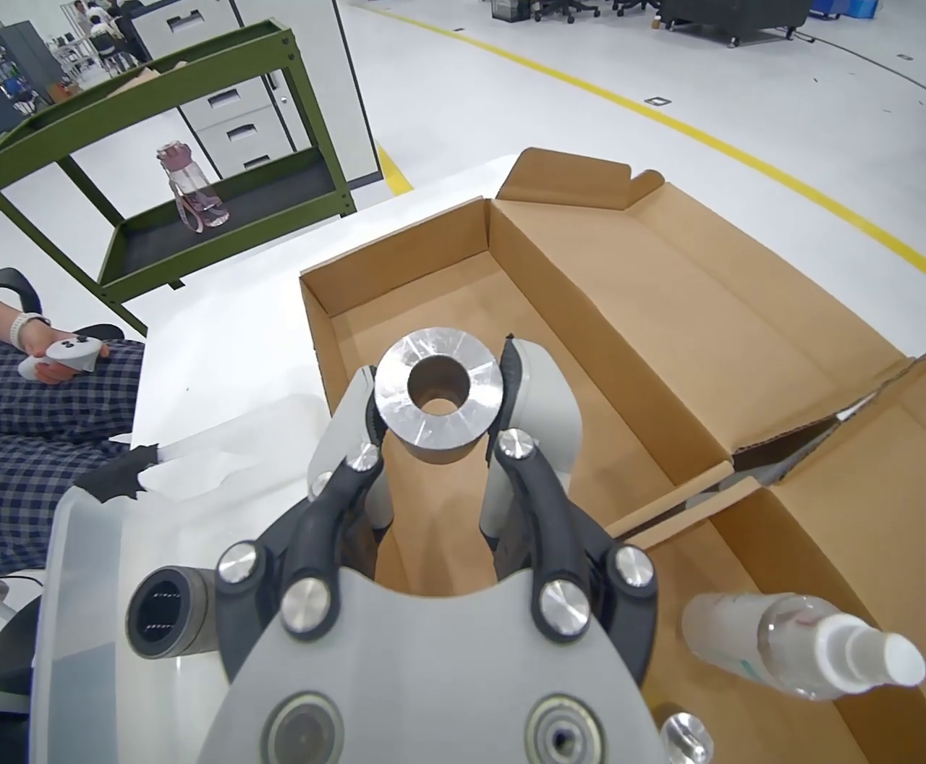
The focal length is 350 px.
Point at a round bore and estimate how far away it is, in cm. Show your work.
Position in the image: (480, 384)
Endpoints: (393, 345), (485, 434)
Apparent size = √((485 - 393)² + (434 - 345)²) = 128 px
Physical size ≈ 4.0 cm
Depth = focal length × physical size / apparent size = 350 × 4.0 / 128 = 10.9 cm
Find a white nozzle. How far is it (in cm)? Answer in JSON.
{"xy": [767, 644], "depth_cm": 12.1}
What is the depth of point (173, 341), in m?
0.437
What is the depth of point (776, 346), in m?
0.285
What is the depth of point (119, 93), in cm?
54.4
